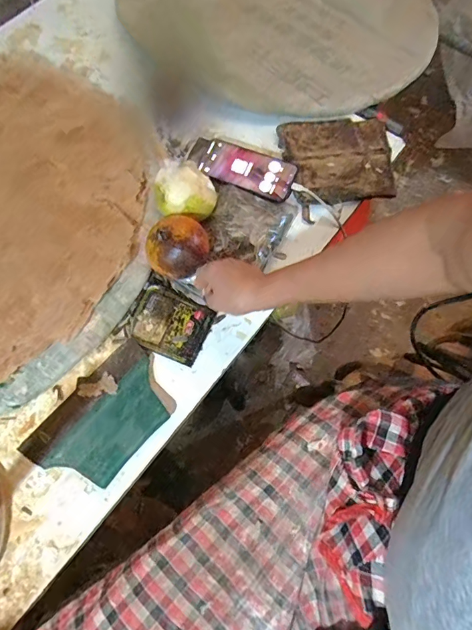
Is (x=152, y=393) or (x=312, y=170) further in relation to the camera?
(x=312, y=170)

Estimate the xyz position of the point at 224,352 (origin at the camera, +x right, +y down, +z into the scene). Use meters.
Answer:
(-0.017, 0.054, 0.607)

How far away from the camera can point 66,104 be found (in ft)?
2.367

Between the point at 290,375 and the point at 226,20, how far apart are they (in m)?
0.921

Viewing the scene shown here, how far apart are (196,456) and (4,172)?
83.8 centimetres

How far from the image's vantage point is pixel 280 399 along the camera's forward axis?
4.168 ft

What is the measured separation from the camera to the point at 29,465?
54.8 cm

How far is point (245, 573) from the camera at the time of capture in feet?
1.256

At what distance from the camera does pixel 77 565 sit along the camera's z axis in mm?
808

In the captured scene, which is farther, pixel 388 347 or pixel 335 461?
pixel 388 347

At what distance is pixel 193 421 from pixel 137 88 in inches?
32.78

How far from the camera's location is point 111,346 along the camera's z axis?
1.976 feet

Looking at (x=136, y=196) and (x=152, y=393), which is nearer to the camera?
(x=152, y=393)

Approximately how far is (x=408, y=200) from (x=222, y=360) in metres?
1.219

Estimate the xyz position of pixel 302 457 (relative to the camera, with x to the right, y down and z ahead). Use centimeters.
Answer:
(6.5, 13.9, 41.2)

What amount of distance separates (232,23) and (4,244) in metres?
0.654

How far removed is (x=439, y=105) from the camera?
1611 millimetres

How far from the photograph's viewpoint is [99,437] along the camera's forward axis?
54.2 cm

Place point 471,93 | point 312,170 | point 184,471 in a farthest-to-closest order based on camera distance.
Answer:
point 471,93 > point 184,471 > point 312,170

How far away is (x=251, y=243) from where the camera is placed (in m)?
0.629

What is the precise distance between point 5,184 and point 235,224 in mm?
384

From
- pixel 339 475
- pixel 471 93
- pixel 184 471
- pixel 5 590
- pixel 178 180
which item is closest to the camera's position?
pixel 339 475

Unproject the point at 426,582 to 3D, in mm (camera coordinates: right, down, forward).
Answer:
(88, 124, 195)
